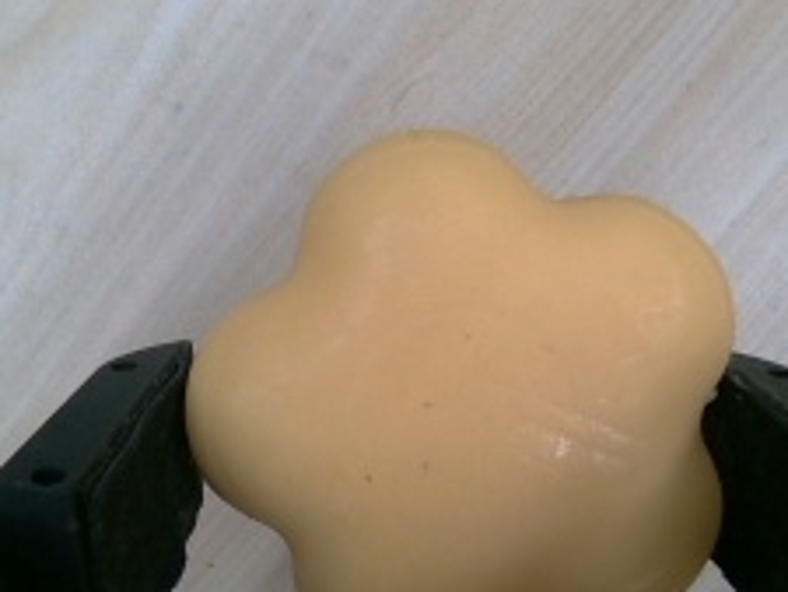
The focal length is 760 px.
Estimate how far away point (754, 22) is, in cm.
16.3
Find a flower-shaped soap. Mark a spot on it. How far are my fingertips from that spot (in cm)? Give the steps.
Where the fingertips would meet: at (464, 413), depth ≈ 11.2 cm
Flower-shaped soap: at (453, 390), depth ≈ 7.4 cm
Ahead = object depth - fingertip depth = 7.4 - 11.2 = -3.8 cm
Right of the fingertips ≈ -0.4 cm
Down from the fingertips ≈ -0.3 cm
Straight-line distance = √(ahead² + right² + down²) = √((-3.8)² + (-0.4)² + (-0.3)²) = 3.8 cm
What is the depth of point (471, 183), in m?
0.08
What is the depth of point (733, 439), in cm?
8.6
